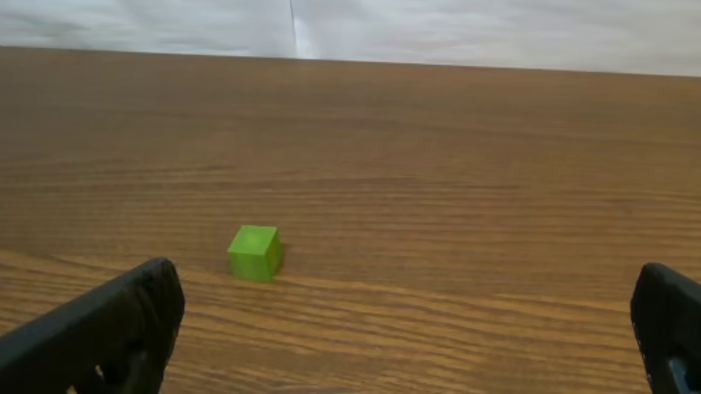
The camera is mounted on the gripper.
Measured against the claw, the small green plastic cube lies left.
The gripper's remaining advance to be level with the small green plastic cube is 142 mm.
